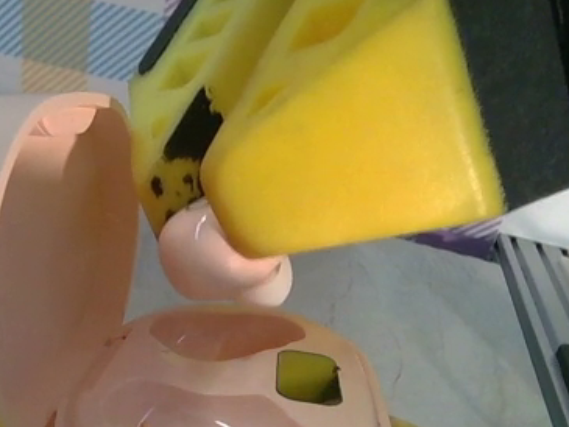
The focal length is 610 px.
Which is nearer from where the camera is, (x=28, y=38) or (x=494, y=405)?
(x=494, y=405)

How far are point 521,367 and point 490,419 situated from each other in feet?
0.278

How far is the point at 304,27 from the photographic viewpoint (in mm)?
88

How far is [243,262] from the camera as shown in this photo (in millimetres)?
83

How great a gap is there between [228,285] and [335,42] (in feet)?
0.114

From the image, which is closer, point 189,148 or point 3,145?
point 3,145

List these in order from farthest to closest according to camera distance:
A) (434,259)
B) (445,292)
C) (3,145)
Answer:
1. (434,259)
2. (445,292)
3. (3,145)

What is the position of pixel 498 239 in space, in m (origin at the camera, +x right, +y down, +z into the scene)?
(0.250, 0.031, 0.750)

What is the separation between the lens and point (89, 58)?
2.389ft

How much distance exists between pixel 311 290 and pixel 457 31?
19.21 inches

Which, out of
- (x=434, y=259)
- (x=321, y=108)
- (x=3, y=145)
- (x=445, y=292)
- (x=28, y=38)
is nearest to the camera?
(x=3, y=145)

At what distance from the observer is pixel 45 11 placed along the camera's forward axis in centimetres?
71.0

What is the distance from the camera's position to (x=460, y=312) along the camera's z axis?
0.581 meters

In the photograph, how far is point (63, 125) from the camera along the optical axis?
0.071 m

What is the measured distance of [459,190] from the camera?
0.272ft

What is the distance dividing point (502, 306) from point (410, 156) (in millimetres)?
568

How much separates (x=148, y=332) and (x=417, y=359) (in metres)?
0.446

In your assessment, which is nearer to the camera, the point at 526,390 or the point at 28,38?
the point at 526,390

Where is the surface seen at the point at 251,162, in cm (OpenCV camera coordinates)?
(-0.4, -0.6, 7.7)

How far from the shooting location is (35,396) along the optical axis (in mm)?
67

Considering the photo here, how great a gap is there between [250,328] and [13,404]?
0.039 metres

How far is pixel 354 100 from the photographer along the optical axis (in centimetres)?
7.6

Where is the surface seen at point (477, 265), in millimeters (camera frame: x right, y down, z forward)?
(204, 56, 673)
